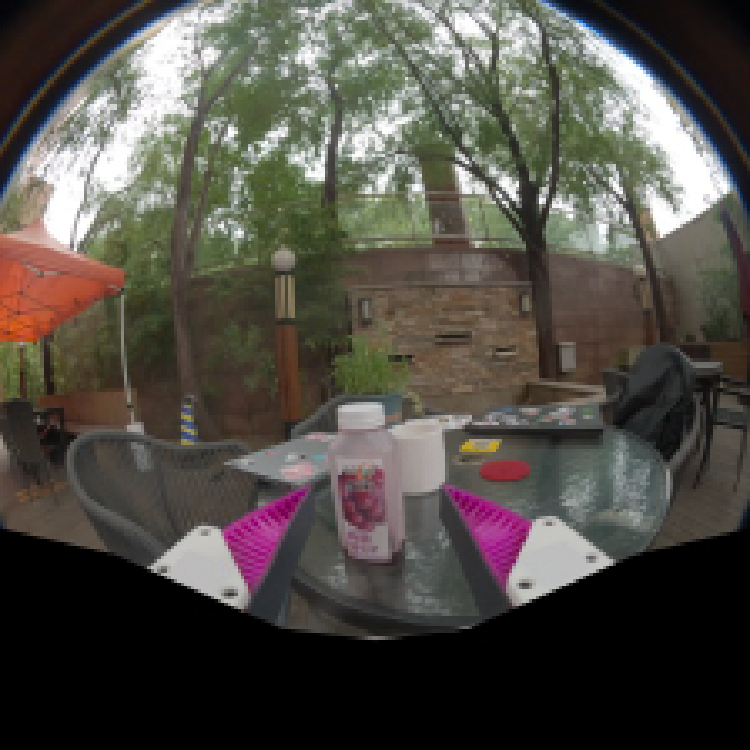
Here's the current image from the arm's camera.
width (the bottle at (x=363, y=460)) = 6 cm
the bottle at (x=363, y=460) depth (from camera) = 23 cm
